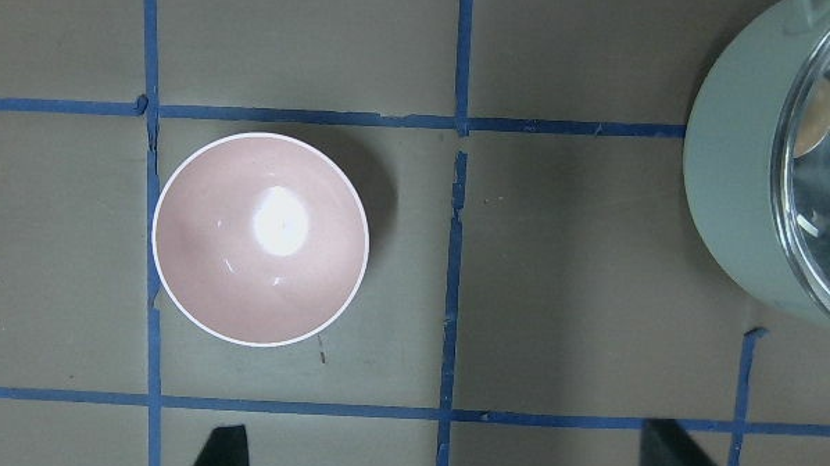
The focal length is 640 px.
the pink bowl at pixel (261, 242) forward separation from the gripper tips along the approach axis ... 348 millimeters
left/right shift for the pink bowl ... 114 millimeters to the left
